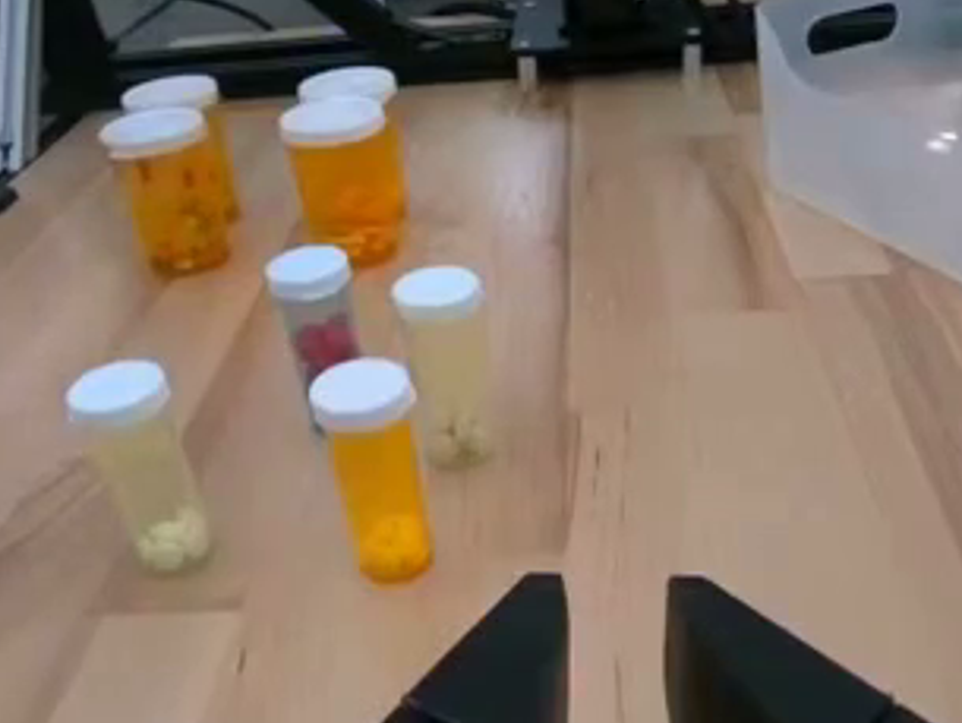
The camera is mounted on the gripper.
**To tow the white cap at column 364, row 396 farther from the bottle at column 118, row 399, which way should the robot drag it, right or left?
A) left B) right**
B) right

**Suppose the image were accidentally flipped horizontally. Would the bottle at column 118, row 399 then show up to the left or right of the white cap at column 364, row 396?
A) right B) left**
A) right

